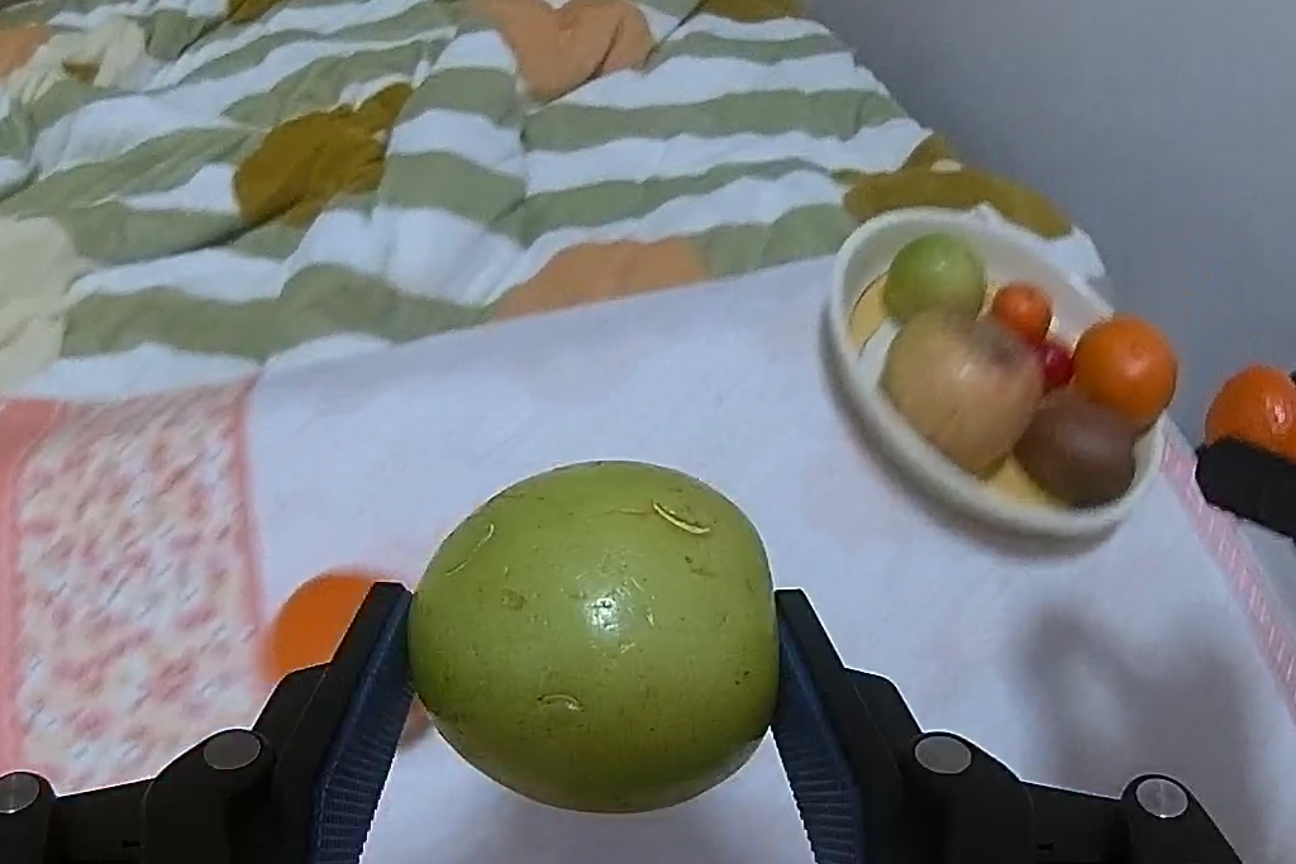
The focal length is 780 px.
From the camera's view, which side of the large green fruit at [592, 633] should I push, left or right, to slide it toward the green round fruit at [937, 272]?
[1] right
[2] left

2

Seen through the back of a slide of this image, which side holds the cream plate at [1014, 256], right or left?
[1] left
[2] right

1

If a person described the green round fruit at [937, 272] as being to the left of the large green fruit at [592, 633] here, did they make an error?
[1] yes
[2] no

1

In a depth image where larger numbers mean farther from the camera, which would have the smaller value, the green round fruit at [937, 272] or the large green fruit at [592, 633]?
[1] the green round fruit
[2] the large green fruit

2

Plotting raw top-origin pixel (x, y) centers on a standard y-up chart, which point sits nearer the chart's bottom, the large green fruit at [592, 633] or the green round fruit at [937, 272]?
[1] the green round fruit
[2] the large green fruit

1

